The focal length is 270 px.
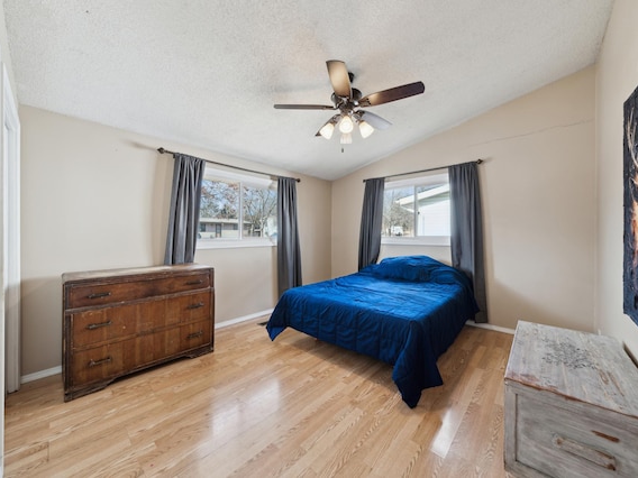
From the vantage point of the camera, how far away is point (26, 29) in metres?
1.53

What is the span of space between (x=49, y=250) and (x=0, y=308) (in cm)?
133

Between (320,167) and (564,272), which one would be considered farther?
(320,167)

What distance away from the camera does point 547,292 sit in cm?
300

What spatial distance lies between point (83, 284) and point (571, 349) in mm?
3233

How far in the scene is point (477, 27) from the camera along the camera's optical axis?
197 centimetres

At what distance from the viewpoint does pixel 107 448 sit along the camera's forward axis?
150 centimetres

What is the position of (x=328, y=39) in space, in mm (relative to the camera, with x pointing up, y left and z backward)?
(1395, -67, -1877)

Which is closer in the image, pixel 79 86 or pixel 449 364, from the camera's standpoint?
pixel 79 86

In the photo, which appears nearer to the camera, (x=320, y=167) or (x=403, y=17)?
(x=403, y=17)

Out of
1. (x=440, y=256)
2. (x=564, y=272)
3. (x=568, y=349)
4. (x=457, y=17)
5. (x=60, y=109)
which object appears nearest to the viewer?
(x=568, y=349)

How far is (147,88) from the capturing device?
6.87 ft

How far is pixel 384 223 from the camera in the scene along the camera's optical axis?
439cm

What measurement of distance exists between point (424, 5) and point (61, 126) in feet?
9.74

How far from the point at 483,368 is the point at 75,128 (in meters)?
4.17

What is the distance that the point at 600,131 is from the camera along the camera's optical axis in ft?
8.17

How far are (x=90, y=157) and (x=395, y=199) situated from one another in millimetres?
3793

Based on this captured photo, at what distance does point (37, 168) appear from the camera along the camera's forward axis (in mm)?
2159

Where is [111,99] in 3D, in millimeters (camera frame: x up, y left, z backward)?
(1137, 1683, -2166)

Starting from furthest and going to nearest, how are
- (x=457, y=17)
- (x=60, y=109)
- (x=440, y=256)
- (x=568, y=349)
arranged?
(x=440, y=256)
(x=60, y=109)
(x=457, y=17)
(x=568, y=349)

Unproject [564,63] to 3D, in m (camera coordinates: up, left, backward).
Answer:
(1.69, -2.36, -2.59)

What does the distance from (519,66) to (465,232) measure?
1.77 meters

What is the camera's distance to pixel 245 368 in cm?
239
